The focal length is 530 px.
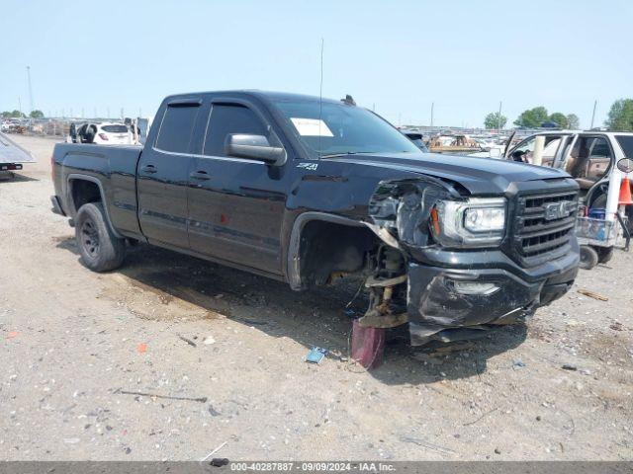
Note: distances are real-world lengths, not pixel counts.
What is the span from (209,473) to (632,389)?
2874 mm

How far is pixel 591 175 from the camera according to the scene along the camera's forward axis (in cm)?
883

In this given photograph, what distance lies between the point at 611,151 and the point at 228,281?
6080 millimetres

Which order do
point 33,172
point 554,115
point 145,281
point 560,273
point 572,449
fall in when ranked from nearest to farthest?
point 572,449 < point 560,273 < point 145,281 < point 33,172 < point 554,115

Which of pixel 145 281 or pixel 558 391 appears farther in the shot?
pixel 145 281

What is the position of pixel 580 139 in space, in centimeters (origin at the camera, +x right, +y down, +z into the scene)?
(426, -157, 857)

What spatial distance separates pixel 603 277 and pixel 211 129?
502 centimetres

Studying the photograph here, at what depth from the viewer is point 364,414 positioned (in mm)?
3266

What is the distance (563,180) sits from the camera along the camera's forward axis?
3.79m

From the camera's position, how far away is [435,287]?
10.2 ft

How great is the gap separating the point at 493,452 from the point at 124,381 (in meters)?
2.39

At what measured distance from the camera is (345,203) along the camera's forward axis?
3494 millimetres

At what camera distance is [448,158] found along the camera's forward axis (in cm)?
397

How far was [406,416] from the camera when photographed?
3.26m

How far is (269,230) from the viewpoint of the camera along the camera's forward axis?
4.07 m

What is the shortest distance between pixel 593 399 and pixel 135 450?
2882mm

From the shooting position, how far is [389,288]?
362 cm

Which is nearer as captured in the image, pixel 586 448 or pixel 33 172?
pixel 586 448

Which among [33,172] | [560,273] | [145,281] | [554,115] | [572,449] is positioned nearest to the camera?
[572,449]

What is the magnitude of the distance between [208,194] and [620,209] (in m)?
5.82

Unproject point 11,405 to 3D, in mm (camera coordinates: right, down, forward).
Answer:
(-1890, 1044, 3283)

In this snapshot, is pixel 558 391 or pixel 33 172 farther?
pixel 33 172

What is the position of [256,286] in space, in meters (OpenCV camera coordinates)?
(-0.65, 0.54, 5.75)
